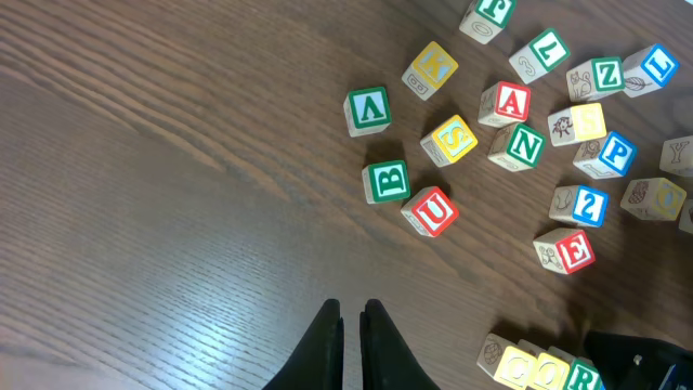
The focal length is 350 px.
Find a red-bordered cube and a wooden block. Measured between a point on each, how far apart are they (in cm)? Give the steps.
Red-bordered cube: pixel (429, 211), depth ≈ 28.0 cm
Wooden block: pixel (431, 68), depth ≈ 28.5 cm
Offset in the image plane ≈ 11.6 cm
Depth offset = 28.5 - 28.0 = 0.5 cm
Total distance = √(offset in the image plane² + depth offset²) = √(11.6² + 0.5²) = 11.6 cm
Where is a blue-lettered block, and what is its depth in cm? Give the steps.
Position in the image: (604, 156)
Opposite edges: (593, 178), (619, 134)
Size in the image = √((619 - 593)² + (178 - 134)²) = 51 px
Actual size ≈ 4.4 cm
Distance = focal length × actual size / size in the image = 350 × 4.4 / 51 = 30.2 cm
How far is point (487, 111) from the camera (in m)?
0.305
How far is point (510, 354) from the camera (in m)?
0.284
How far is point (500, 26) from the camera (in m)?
0.295
